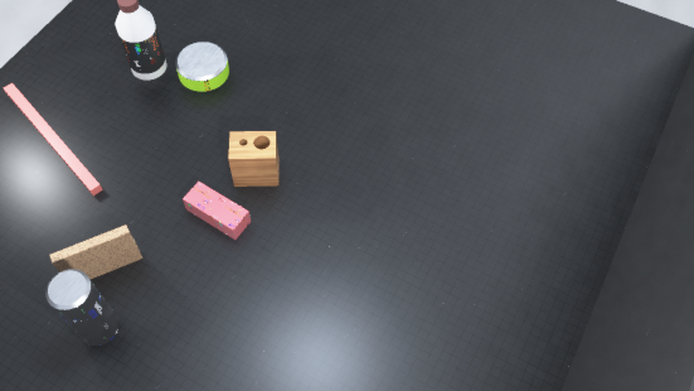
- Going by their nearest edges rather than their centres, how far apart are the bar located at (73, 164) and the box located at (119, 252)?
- 120 mm.
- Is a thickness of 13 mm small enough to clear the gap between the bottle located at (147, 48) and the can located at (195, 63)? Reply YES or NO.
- YES.
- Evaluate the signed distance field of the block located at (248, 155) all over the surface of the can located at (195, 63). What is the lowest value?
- 146 mm.
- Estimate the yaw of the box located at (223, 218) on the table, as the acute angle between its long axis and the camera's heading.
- 60 deg.
